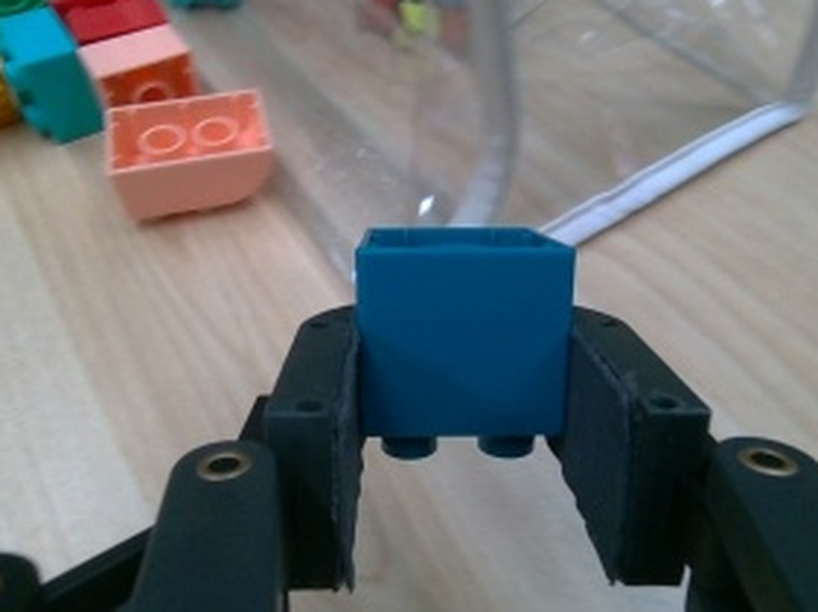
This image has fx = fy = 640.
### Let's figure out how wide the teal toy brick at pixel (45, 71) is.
about 2.2 cm

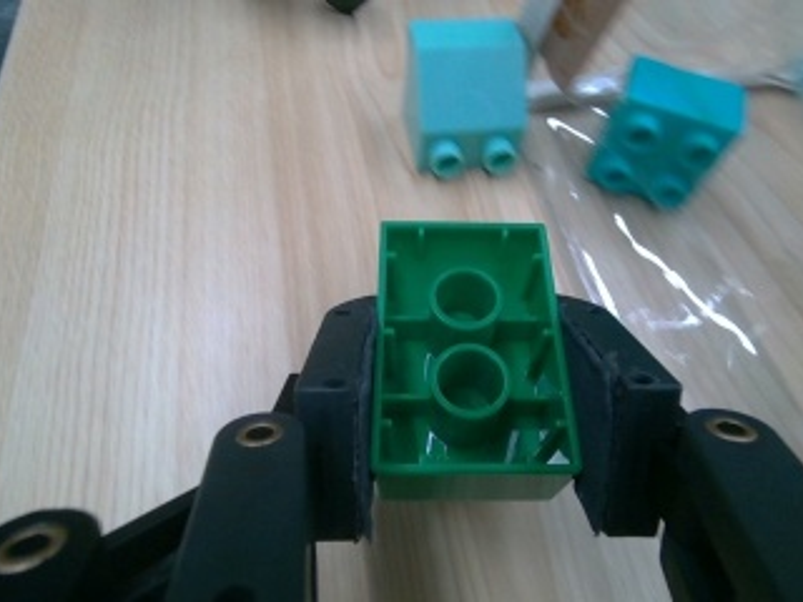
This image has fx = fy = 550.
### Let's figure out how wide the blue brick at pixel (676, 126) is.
about 3.0 cm

